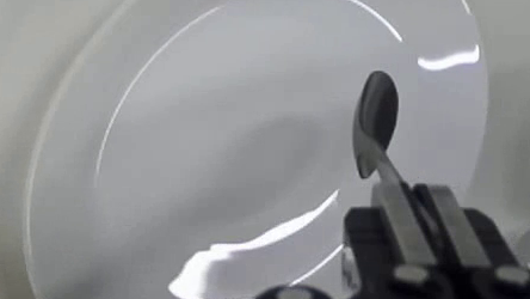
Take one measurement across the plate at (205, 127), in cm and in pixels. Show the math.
Physical size ≈ 17.9 cm
Opposite edges: (25, 218), (479, 38)
Size in the image = sqrt((479 - 25)^2 + (218 - 38)^2) = 488 px
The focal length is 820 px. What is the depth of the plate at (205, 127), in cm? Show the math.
Depth = focal length * physical size / size in the image = 820 * 17.9 / 488 = 30.1 cm
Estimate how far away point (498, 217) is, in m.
0.394
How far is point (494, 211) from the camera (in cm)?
39.1
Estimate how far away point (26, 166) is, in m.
0.264
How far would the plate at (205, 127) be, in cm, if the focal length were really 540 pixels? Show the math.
Depth = focal length * physical size / size in the image = 540 * 17.9 / 488 = 19.8 cm
